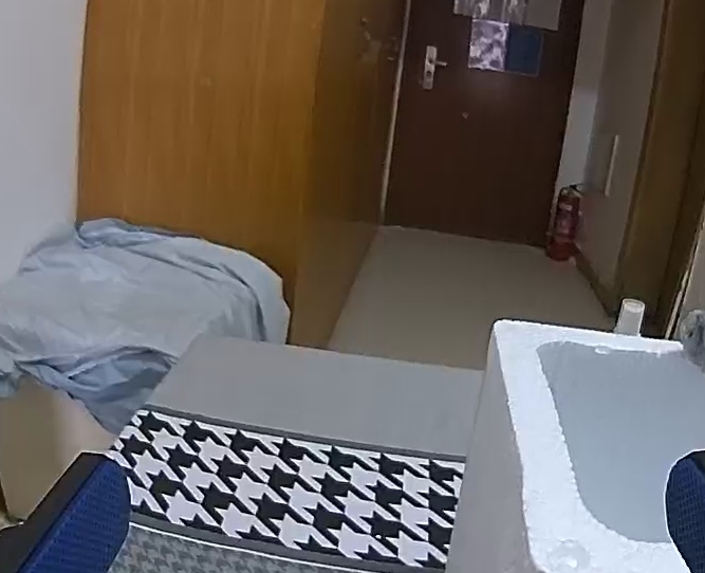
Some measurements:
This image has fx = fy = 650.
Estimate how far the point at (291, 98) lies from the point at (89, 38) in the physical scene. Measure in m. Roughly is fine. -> 0.54 m
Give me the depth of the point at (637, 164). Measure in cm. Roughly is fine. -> 280 cm
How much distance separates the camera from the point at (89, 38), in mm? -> 1423 mm
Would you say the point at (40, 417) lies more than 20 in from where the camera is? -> yes
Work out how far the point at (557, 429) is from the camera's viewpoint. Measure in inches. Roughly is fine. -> 8 in
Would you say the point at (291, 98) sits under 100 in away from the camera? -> yes
